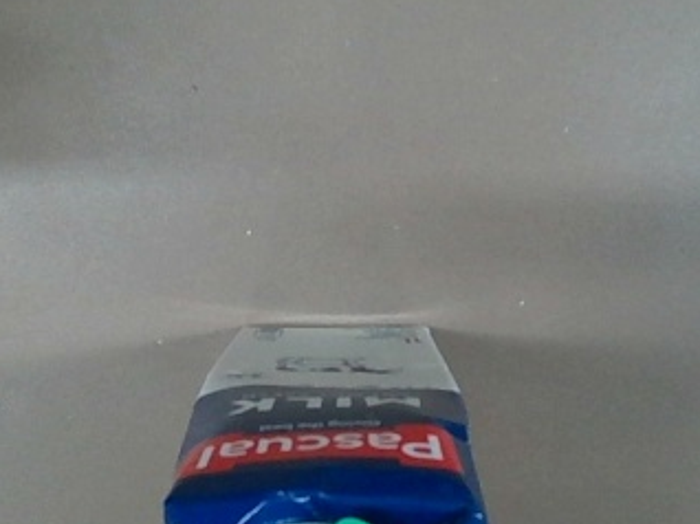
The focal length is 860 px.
depth at the spot at pixel x=558, y=133	0.334 m
depth at the spot at pixel x=648, y=166	0.336 m
depth at the spot at pixel x=194, y=216	0.333 m
depth at the spot at pixel x=91, y=511	0.344 m
depth at the spot at pixel x=163, y=115	0.328 m
depth at the spot at pixel x=241, y=324	0.338 m
measured depth of the spot at pixel x=646, y=148	0.335 m
